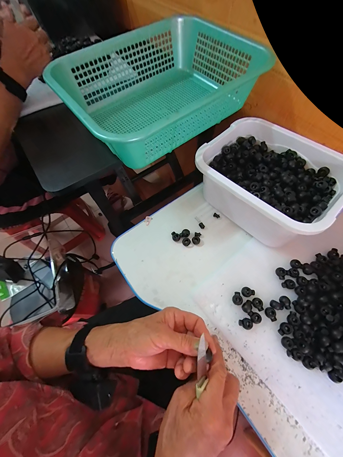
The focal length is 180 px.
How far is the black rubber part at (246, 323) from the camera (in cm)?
31.7
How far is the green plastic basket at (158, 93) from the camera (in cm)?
40.5
